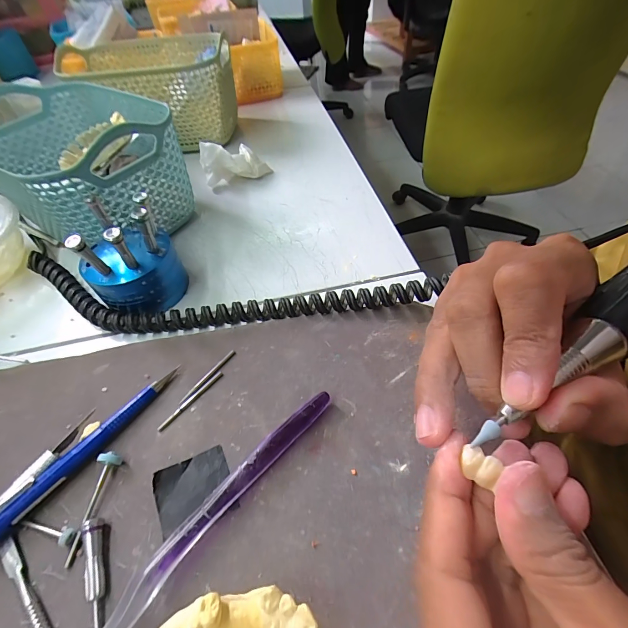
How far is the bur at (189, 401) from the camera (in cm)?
19.3
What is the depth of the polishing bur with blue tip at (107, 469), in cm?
15.9
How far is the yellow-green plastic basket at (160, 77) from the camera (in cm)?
38.1
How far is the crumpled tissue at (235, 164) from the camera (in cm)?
33.0
